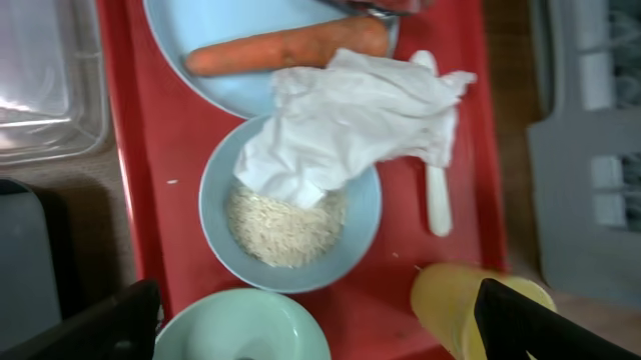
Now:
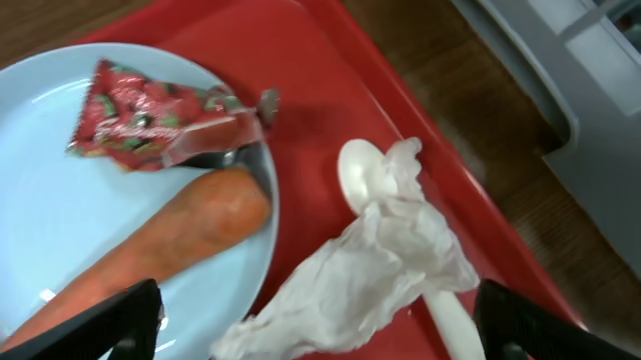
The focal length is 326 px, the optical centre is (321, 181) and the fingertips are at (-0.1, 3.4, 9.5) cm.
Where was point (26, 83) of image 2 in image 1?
out of view
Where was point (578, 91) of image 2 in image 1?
[571, 87]
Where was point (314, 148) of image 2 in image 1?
[413, 43]
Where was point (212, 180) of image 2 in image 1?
[369, 20]
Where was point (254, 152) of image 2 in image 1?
[392, 22]
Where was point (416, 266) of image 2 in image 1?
[429, 132]
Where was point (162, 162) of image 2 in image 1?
out of view
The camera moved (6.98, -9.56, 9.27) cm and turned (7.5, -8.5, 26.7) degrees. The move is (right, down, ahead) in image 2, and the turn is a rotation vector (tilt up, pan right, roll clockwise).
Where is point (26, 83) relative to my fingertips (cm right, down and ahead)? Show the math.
In image 1: out of view, so can't triangulate
Depth ~ 17.5 cm
Right of the camera ~ -16.0 cm
Down from the camera ~ -5.3 cm
Offset = (right, down, depth) - fingertips = (-16.0, -5.3, 17.5) - (-0.1, 3.4, 9.5) = (-15.9, -8.7, 8.0) cm
Between the fingers? no
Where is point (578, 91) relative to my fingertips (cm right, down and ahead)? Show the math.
In image 1: (571, 87)
Lens distortion: small
Without the rotation = (571, 87) rotated by (-7.5, 8.5, -26.7) degrees = (572, 3)
Parallax in y = 3 - 91 = -88 px
Pixels from centre = 3 - 181 = -178 px
Depth = (focal length * move down - pixels from centre * move ahead) / parallax = (326 * (-9.56) - (-178) * 9.27) / (-88) = (-3116.56 - (-1650.06)) / (-88) = -1466.5 / (-88) = 16.7 cm
Right of the camera ~ 13.4 cm
Down from the camera ~ -4.7 cm
Offset = (right, down, depth) - fingertips = (13.4, -4.7, 16.7) - (-0.1, 3.4, 9.5) = (13.5, -8.1, 7.2) cm
Between the fingers? no
